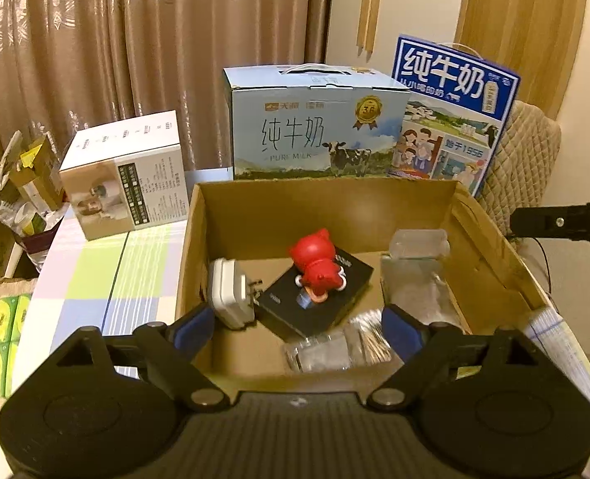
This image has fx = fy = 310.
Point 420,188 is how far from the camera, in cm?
39.1 centimetres.

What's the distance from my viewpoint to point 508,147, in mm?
641 millimetres.

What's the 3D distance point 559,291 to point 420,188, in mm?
880 millimetres.

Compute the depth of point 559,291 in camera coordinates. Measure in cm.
77.3 centimetres.

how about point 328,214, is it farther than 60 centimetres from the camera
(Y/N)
N.

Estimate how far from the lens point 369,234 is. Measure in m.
0.436 metres.

